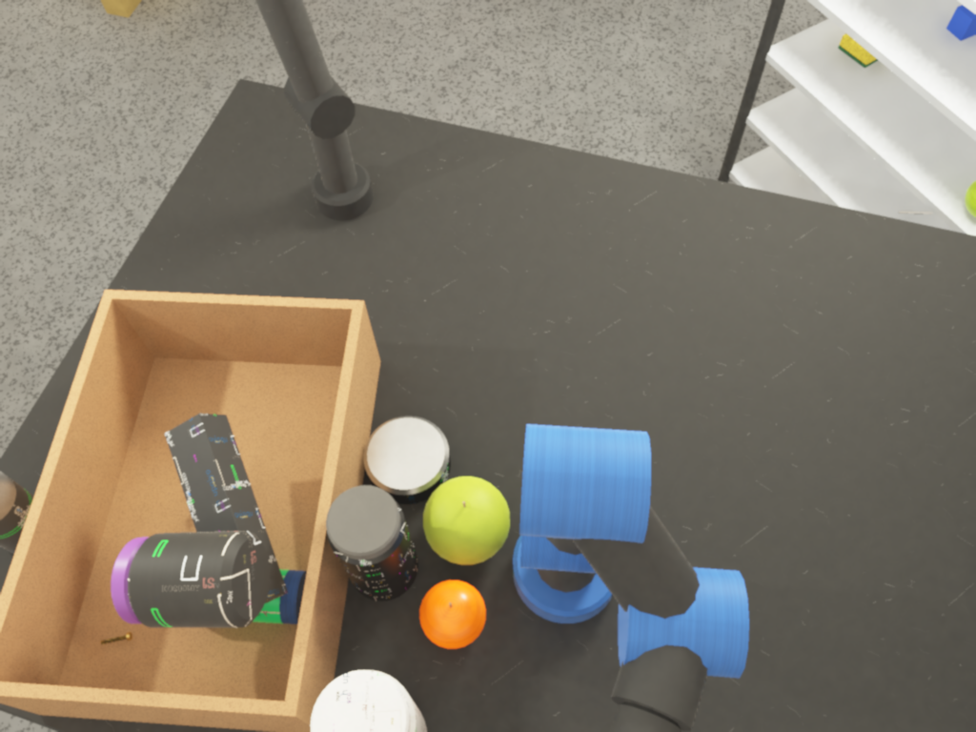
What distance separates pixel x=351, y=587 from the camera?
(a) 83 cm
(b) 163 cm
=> a
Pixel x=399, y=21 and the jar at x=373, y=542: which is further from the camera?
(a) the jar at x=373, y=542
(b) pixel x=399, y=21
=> b
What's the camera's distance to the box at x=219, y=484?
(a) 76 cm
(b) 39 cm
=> a
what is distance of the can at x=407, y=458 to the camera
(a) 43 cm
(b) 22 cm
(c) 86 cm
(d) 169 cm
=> c
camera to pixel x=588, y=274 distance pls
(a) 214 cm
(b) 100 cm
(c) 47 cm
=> b
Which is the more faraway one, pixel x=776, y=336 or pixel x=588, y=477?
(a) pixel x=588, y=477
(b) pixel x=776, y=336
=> b
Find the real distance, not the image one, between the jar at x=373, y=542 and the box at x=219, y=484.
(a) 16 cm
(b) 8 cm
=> a
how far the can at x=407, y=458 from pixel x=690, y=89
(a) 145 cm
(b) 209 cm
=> a
